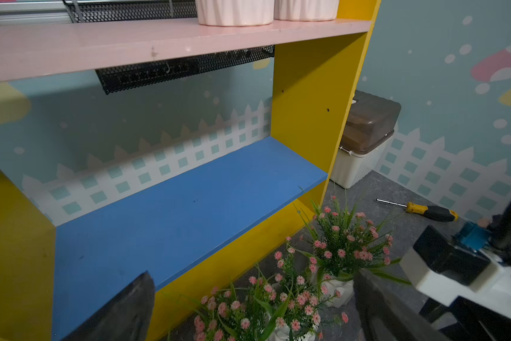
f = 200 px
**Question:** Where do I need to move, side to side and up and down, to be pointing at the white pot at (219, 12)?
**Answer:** 3.4 cm left / 13.3 cm up

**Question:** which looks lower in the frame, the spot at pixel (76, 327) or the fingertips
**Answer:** the spot at pixel (76, 327)

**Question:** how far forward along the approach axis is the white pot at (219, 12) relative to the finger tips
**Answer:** 18.8 cm

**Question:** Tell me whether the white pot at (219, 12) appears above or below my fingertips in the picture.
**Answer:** above

